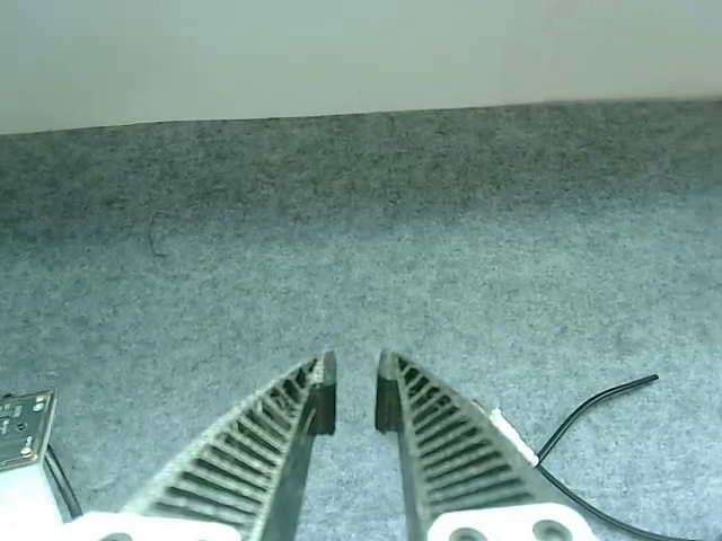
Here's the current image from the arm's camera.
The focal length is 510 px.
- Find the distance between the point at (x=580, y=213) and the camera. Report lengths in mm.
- 397 millimeters
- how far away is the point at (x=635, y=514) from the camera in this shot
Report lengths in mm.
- 318 millimeters
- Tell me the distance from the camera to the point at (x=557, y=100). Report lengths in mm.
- 438 millimeters
